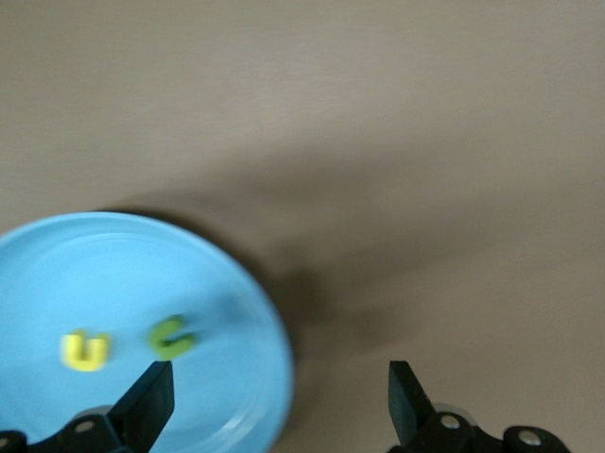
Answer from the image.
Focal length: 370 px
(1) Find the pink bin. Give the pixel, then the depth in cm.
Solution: The camera can't see the pink bin from here.
